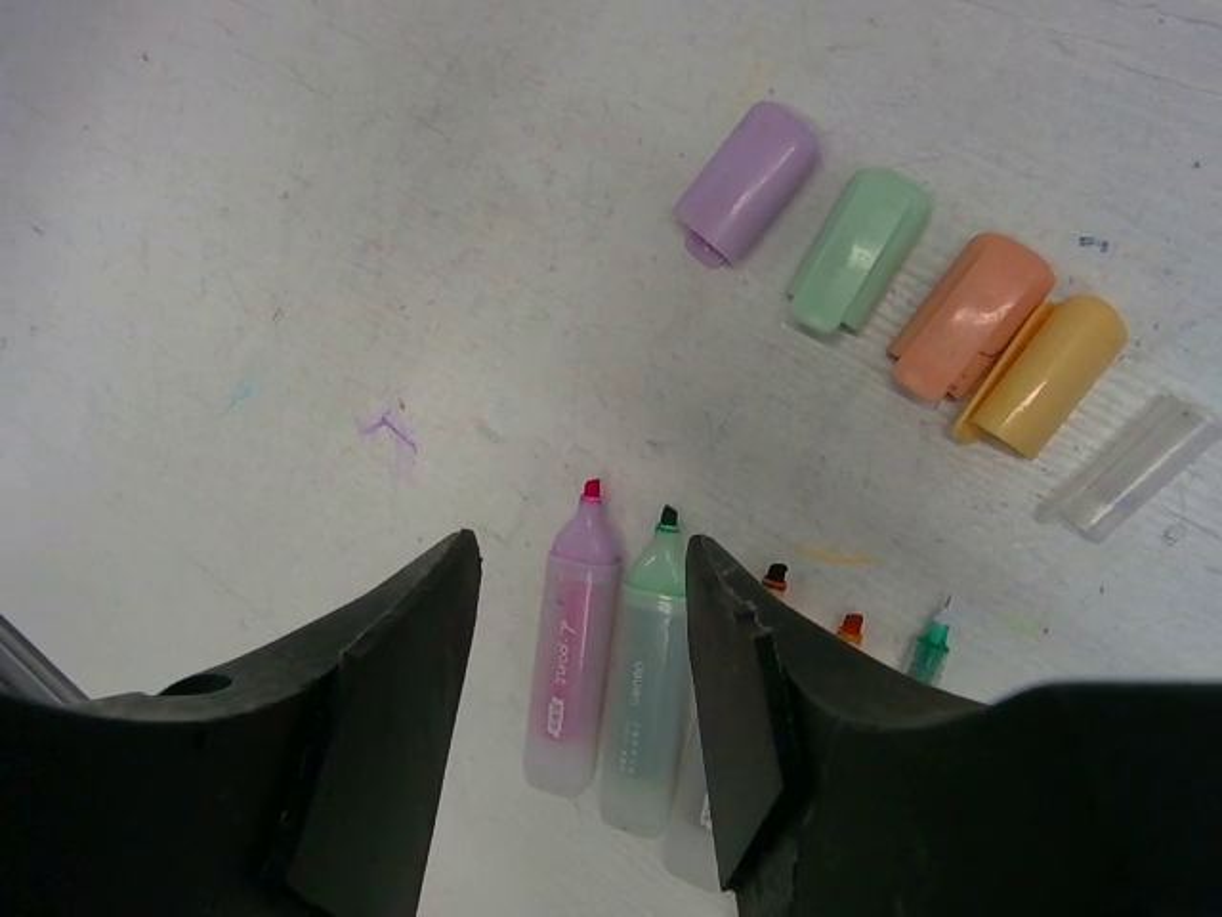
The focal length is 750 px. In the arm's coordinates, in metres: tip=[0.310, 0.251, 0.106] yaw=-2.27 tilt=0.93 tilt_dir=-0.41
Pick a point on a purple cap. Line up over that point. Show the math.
Purple cap: pixel (739, 191)
Spot straight below the gripper: (695, 519)
Gap right in the image ≈ 0.017 m
Gap up in the image ≈ 0.093 m
Image right, in the arm's axes = (cos(yaw), sin(yaw)) = (cos(-2.27), sin(-2.27)) = (-0.644, -0.765)
Image up, in the arm's axes = (-sin(yaw), cos(yaw)) = (0.765, -0.644)
Move = gap right × image right + gap up × image up = 0.017 × (-0.644, -0.765) + 0.093 × (0.765, -0.644) = (0.060, -0.073) m
Goal = tip + move = (0.310, 0.251) + (0.060, -0.073) = (0.370, 0.178) m
Distance to move = √(0.060² + (-0.073)²) = 0.094 m
Lined up before moving (within 0.02 m)? 0.094 ≥ 0.02, so no
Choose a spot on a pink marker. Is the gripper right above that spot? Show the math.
Pink marker: pixel (583, 562)
Spot straight below the gripper: (695, 519)
Gap right in the image ≈ -0.034 m
Gap up in the image ≈ -0.014 m
Image right, in the arm's axes = (cos(yaw), sin(yaw)) = (cos(-2.27), sin(-2.27)) = (-0.644, -0.765)
Image up, in the arm's axes = (-sin(yaw), cos(yaw)) = (0.765, -0.644)
Move = gap right × image right + gap up × image up = -0.034 × (-0.644, -0.765) + (-0.014) × (0.765, -0.644) = (0.011, 0.035) m
Goal = tip + move = (0.310, 0.251) + (0.011, 0.035) = (0.321, 0.286) m
Distance to move = √(0.011² + 0.035²) = 0.037 m
Lined up (within 0.02 m)? 0.037 ≥ 0.02, so no
